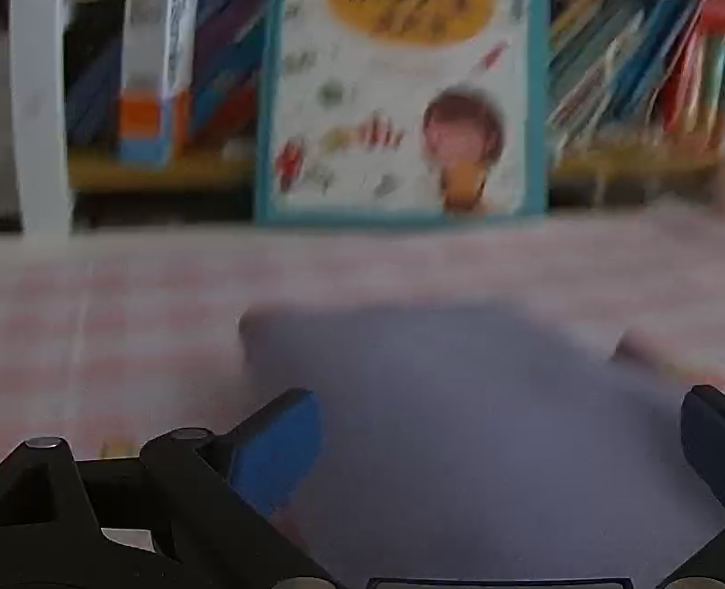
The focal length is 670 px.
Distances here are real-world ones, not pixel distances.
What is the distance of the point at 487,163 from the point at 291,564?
0.508 meters

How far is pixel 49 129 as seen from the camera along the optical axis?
0.463 metres

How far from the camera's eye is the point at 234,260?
0.474 meters

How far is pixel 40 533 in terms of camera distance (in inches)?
2.94

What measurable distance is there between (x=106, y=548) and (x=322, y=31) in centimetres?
49.9

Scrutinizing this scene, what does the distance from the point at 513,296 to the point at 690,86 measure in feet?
1.405

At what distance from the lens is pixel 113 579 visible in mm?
68

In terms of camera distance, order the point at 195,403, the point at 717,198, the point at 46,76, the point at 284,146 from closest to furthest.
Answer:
1. the point at 195,403
2. the point at 46,76
3. the point at 284,146
4. the point at 717,198

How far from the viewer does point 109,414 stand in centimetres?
31.1

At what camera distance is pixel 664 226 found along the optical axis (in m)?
0.580

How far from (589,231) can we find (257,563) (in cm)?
53.5

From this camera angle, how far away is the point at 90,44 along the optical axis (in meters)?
0.522

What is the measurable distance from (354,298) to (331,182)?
130mm

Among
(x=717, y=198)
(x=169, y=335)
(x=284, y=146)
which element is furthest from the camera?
(x=717, y=198)

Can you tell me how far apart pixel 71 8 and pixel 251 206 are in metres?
0.223

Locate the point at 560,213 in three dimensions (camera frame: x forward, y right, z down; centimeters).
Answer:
(62.9, 19.1, -7.8)

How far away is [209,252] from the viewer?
483 mm

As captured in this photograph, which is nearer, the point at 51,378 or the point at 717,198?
the point at 51,378

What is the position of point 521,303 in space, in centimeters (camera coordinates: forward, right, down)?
(43.9, 10.5, 0.7)

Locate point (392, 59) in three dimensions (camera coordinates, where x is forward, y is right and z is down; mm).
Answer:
(524, 20, -189)

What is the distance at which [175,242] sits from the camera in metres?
0.496

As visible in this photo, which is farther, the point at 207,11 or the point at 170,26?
the point at 207,11

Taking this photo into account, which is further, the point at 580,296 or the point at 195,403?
the point at 580,296
